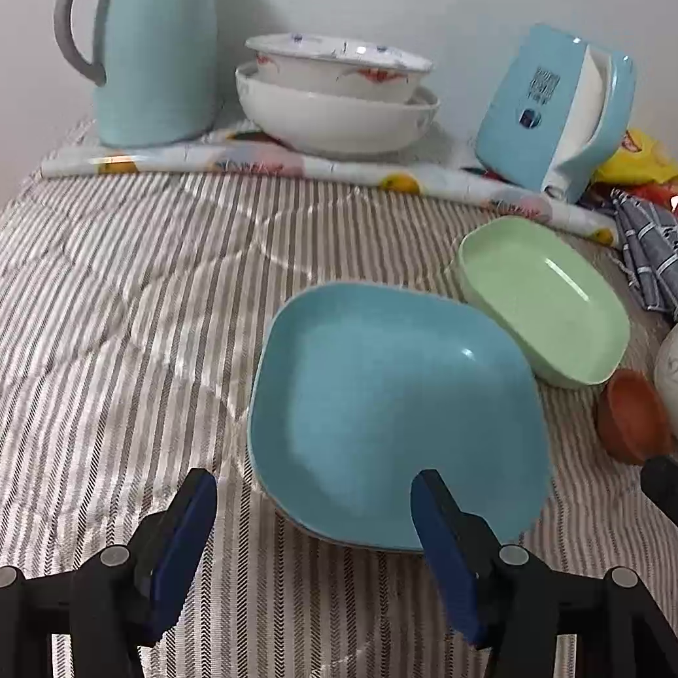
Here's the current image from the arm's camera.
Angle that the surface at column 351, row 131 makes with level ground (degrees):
75
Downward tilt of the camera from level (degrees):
52
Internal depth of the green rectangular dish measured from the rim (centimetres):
3
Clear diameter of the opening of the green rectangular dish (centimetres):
14
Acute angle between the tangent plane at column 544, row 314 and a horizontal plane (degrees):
0
